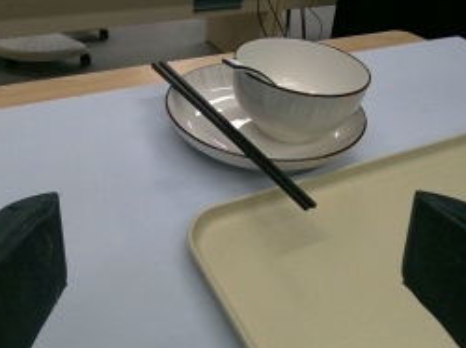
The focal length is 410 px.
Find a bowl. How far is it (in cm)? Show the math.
Location: (301, 108)
Edge pixels: (233, 83), (361, 99)
Span in the image = sqrt((361 - 233)^2 + (99 - 83)^2) = 129 px
True span: about 10.1 cm
Depth = focal length * true span / span in the image = 410 * 10.1 / 129 = 32.1 cm
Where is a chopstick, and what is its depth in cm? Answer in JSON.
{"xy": [291, 185], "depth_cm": 27.0}
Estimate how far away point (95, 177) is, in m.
0.328
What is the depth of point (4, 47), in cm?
173.0
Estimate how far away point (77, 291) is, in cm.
24.4
